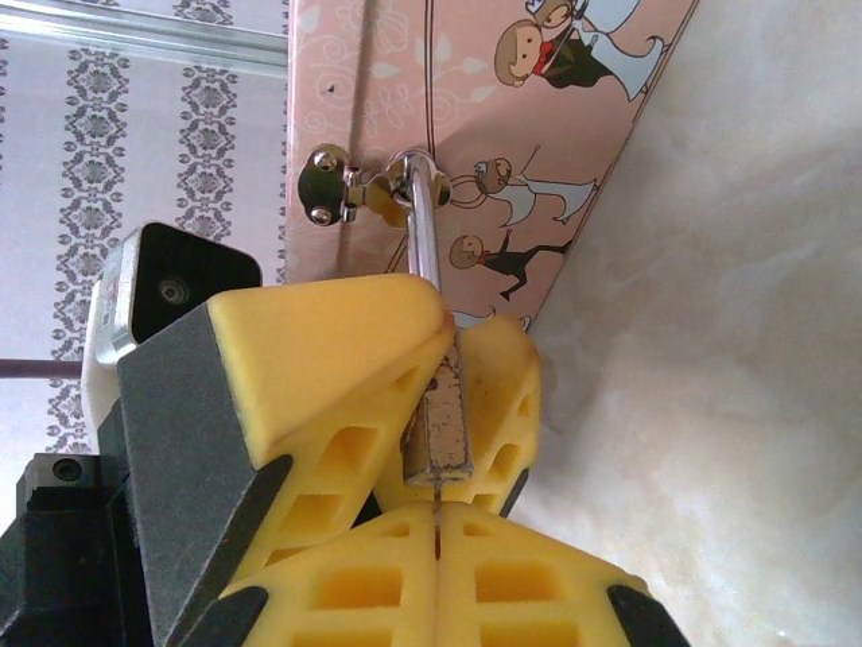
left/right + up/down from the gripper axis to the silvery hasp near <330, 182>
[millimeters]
26 millimeters left, 48 millimeters up

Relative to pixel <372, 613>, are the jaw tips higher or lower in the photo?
higher

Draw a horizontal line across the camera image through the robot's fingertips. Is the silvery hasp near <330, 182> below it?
no

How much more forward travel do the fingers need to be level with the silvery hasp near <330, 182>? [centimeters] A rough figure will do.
approximately 7 centimeters

